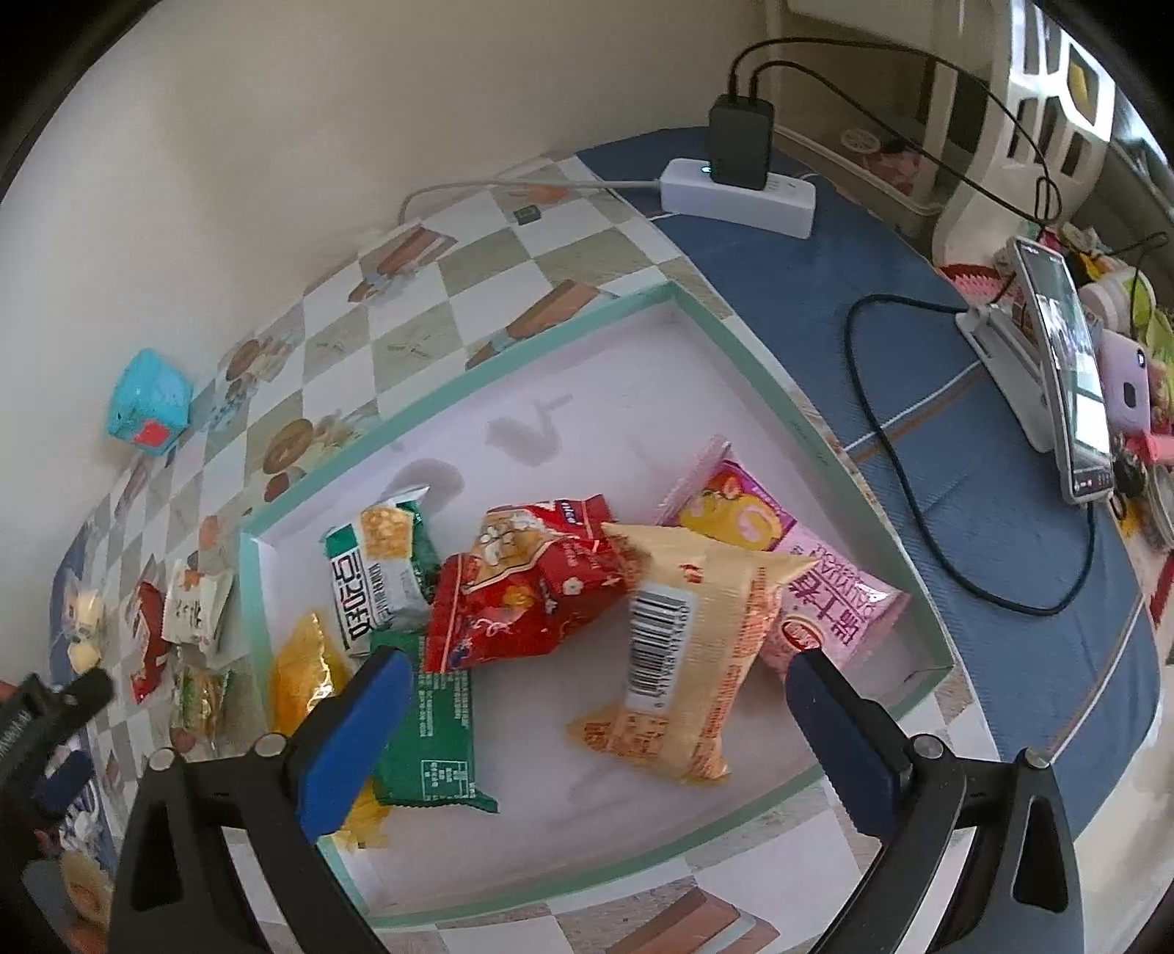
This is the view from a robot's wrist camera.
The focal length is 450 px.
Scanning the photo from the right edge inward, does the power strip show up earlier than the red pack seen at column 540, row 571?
Yes.
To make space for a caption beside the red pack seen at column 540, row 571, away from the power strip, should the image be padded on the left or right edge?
Left.
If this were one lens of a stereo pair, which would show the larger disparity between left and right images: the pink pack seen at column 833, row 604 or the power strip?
The pink pack.
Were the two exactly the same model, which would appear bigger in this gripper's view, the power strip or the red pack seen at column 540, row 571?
The red pack.
